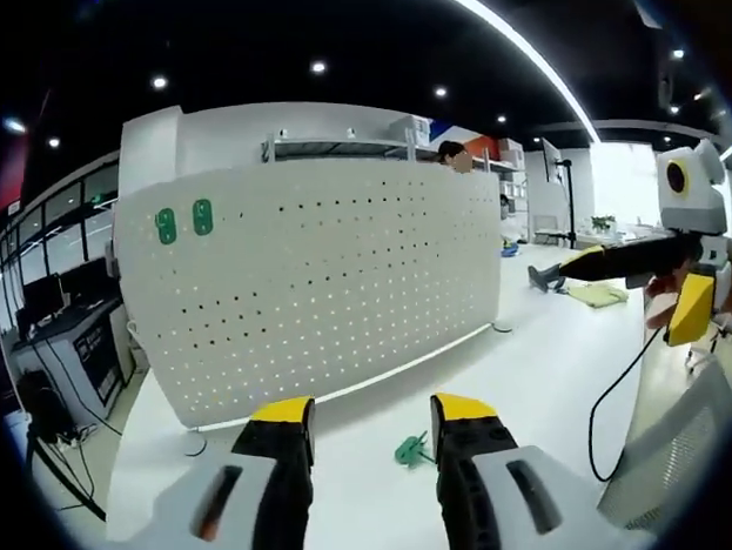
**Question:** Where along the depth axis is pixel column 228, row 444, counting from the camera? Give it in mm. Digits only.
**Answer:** 263

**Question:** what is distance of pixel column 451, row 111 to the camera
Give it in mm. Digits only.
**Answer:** 3235

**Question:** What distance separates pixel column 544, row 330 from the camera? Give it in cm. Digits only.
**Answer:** 48.3

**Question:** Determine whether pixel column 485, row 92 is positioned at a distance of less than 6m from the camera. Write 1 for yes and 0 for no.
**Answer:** 1

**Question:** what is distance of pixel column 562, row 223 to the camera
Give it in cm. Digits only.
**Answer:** 346.5

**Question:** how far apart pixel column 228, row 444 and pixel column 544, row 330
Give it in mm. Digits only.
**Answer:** 691

